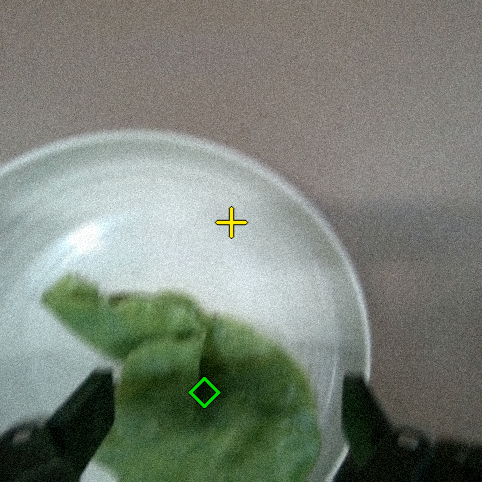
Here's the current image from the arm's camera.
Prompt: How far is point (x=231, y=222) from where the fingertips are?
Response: Approximately 2.9 inches

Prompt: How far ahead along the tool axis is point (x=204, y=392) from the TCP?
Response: Approximately 0.7 inches

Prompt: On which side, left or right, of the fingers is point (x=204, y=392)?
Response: Left

